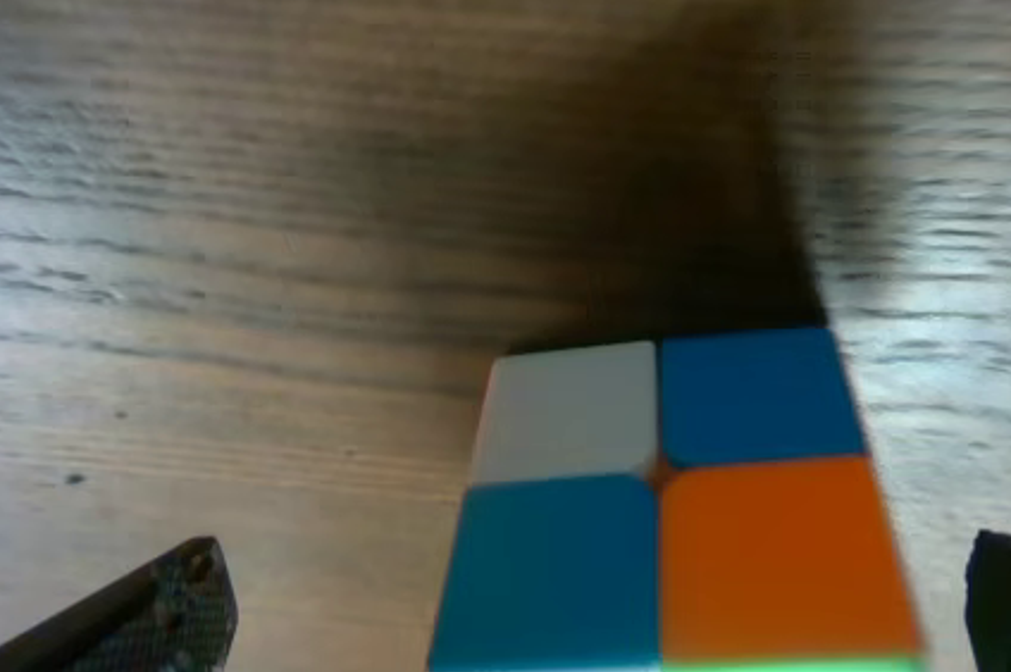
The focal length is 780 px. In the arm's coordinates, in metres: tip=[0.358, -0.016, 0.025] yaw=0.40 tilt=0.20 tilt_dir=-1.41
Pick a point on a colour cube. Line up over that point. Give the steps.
Colour cube: pixel (678, 596)
Spot straight below the gripper: (590, 396)
Gap right in the picture ≈ 0.010 m
Gap up in the picture ≈ 0.012 m, ignoring height (the point only appears below the landing spot because of the viewpoint)
Picture right, in the arm's axes = (cos(yaw), sin(yaw)) = (cos(0.40), sin(0.40)) = (0.921, 0.389)
Picture up, in the arm's axes = (-sin(yaw), cos(yaw)) = (-0.389, 0.921)
Move = gap right · picture right + gap up · picture up = 0.010 · (0.921, 0.389) + 0.012 · (-0.389, 0.921) = (0.005, 0.015) m
Target = tip + move = (0.358, -0.016) + (0.005, 0.015) = (0.363, -0.001) m
Distance to move = √(0.005² + 0.015²) = 0.016 m
Lined up before moving (within 0.02 m)? 0.016 < 0.02, so yes
